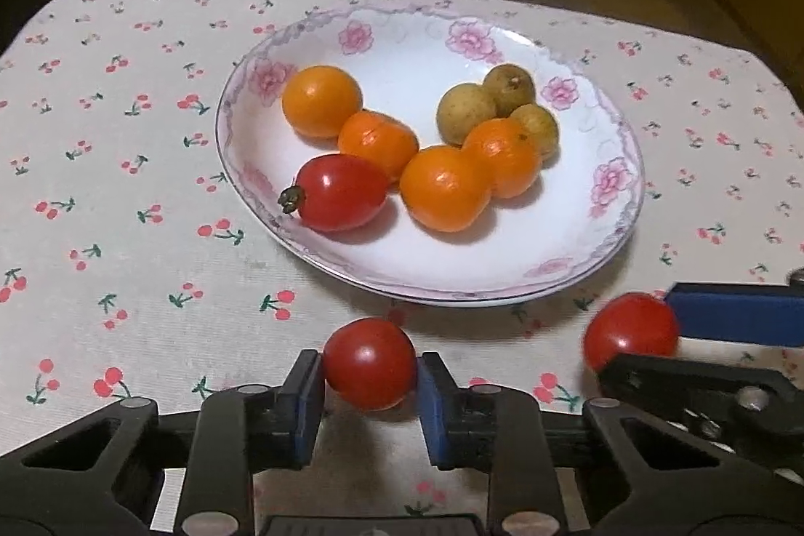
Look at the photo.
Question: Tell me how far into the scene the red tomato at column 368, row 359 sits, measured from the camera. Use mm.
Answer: The depth is 148 millimetres.

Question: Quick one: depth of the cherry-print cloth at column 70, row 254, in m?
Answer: The depth is 0.202 metres.

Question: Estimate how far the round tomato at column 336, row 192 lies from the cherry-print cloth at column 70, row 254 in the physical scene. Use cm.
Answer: They're about 11.6 centimetres apart.

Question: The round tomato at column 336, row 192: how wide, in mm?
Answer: About 33 millimetres, judging by the image.

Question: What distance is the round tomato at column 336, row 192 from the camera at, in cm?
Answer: The depth is 19.6 centimetres.

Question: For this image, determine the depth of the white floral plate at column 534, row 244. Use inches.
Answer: Estimated at 8.7 inches.

